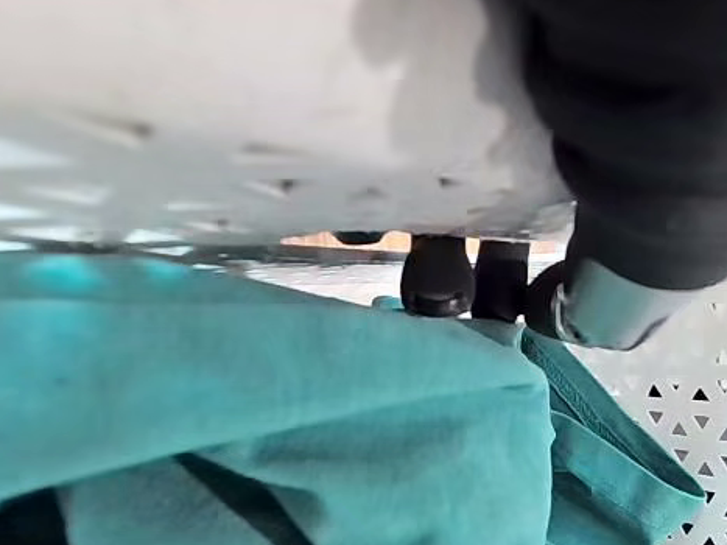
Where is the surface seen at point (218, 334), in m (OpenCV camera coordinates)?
(-0.023, 0.010, 0.082)

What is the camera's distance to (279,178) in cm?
6.5

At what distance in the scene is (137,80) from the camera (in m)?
0.048

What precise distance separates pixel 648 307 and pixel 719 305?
11.4 centimetres

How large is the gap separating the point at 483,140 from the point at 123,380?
0.206 feet

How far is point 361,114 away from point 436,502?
74 mm

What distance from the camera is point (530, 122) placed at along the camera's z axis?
6.2 cm

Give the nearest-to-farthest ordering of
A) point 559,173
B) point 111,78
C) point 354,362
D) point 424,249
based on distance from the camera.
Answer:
point 111,78, point 559,173, point 354,362, point 424,249

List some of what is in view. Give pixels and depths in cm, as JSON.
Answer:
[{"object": "teal garment", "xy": [231, 457], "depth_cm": 8.1}]

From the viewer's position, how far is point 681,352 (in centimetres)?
16.7

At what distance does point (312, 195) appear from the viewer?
69 millimetres

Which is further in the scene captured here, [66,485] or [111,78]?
[66,485]

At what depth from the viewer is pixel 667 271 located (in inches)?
2.59

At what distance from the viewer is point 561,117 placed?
5.4 centimetres

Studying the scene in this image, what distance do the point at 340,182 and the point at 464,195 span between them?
0.073ft

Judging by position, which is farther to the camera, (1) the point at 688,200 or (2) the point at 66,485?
(2) the point at 66,485

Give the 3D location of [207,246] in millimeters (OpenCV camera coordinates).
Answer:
(-26, -4, 84)

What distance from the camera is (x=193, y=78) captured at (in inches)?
1.91
